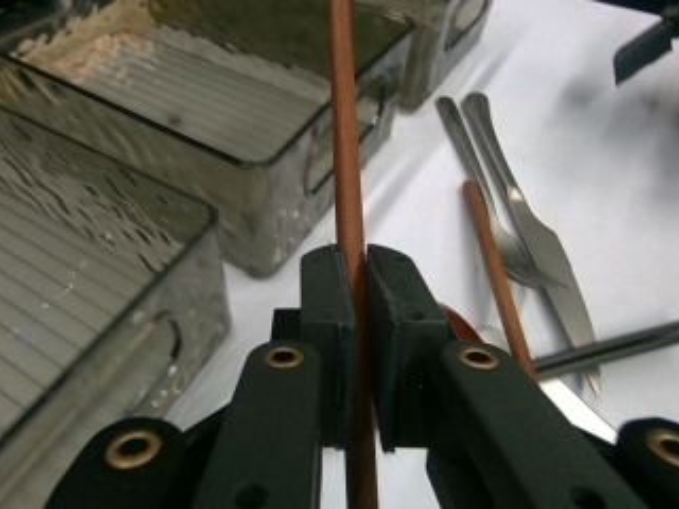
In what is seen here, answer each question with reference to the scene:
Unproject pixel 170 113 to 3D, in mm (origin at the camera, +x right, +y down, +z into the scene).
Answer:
(-117, -98, 311)

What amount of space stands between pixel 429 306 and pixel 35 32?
0.370 metres

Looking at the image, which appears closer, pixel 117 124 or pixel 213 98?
pixel 117 124

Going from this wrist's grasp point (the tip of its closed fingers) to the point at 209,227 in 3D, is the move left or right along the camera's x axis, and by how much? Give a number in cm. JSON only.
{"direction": "left", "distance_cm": 4.7}

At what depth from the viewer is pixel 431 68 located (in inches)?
12.38

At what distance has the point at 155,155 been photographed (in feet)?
0.654

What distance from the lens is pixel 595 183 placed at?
1.006 feet

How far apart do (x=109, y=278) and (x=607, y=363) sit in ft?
0.809

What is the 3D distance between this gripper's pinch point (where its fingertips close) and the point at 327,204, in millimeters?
152

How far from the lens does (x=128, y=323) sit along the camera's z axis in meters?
0.133

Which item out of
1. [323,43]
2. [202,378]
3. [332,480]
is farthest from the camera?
[323,43]

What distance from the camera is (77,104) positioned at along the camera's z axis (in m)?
0.204

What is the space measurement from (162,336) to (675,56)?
48.7 cm

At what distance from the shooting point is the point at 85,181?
0.194 m

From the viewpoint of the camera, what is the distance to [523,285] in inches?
9.75

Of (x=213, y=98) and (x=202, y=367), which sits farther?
(x=213, y=98)

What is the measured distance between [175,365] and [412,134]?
22.4 centimetres

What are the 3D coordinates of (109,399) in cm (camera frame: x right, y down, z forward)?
(-7.6, 4.8, 14.6)

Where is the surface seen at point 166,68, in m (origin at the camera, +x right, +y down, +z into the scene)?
(-0.133, -0.142, 0.344)

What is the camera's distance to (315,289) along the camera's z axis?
0.085m

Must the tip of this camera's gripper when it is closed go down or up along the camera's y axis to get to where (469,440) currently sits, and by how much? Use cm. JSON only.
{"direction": "down", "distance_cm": 1.7}

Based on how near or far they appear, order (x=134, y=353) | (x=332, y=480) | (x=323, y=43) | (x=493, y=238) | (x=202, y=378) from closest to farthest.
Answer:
(x=134, y=353) < (x=332, y=480) < (x=202, y=378) < (x=493, y=238) < (x=323, y=43)

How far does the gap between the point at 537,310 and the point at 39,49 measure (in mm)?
374

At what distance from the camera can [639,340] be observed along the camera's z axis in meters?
0.210

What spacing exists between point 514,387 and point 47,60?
15.36 inches

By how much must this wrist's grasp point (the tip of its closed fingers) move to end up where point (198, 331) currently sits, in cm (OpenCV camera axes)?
(-5.9, 2.4, 6.8)

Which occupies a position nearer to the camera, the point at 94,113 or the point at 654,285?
the point at 94,113
